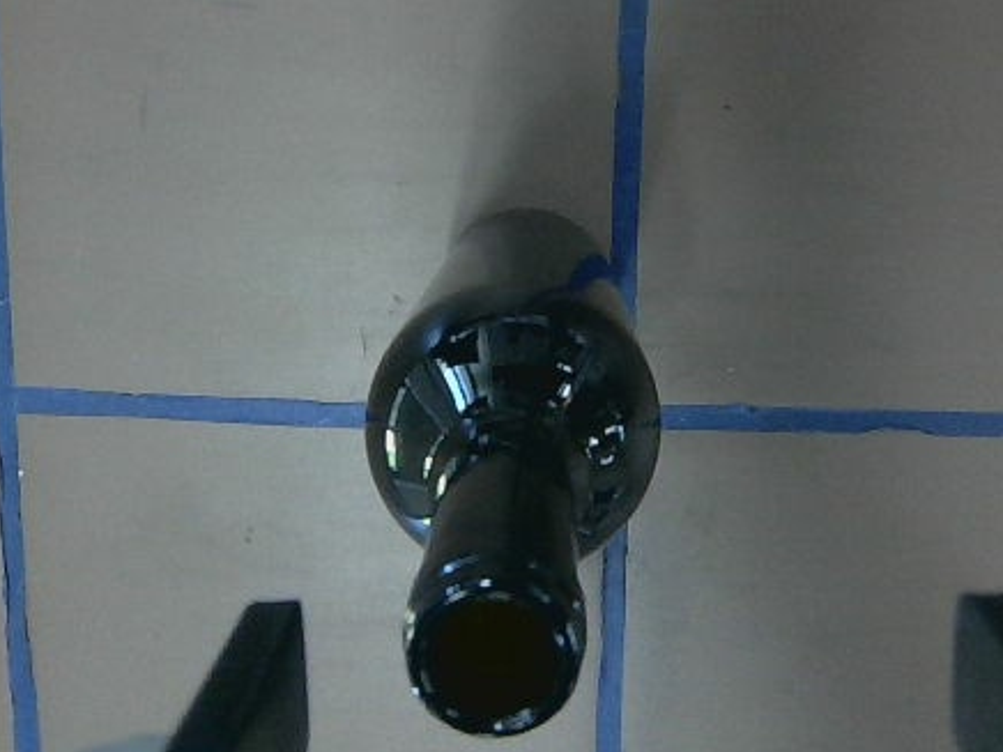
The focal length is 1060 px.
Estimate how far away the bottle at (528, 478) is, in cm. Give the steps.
Actual span: about 6.6 cm
Endpoints: (366, 419), (629, 516)
Span in pixels = sqrt((629 - 366)^2 + (516 - 419)^2) = 280 px
Distance = focal length * actual span / span in pixels = 1060 * 6.6 / 280 = 25.0 cm
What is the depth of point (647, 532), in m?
0.422
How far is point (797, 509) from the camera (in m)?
0.419
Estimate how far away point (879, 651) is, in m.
0.429
